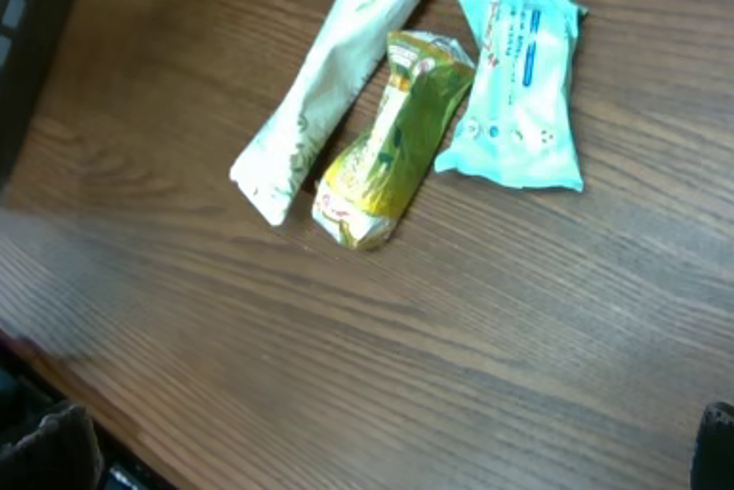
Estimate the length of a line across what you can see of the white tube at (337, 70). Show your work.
Actual span ~ 4.0 cm
Edge pixels: (309, 53), (361, 85)
Span in the image = sqrt((361 - 309)**2 + (85 - 53)**2) = 61 px
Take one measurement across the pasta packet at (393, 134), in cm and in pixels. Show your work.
Actual span ~ 14.0 cm
Edge pixels: (343, 242), (440, 37)
Span in the image = sqrt((440 - 343)**2 + (242 - 37)**2) = 227 px
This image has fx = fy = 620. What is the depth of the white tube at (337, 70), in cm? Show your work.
Distance = focal length * actual span / span in the image = 620 * 4.0 / 61 = 40.7 cm
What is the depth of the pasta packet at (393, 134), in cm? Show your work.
Distance = focal length * actual span / span in the image = 620 * 14.0 / 227 = 38.2 cm
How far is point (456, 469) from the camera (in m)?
0.38
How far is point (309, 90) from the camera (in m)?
0.38
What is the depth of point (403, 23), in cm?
41.4
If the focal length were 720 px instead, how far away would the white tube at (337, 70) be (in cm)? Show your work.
Distance = focal length * actual span / span in the image = 720 * 4.0 / 61 = 47.2 cm
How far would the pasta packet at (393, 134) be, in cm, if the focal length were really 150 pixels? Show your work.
Distance = focal length * actual span / span in the image = 150 * 14.0 / 227 = 9.3 cm
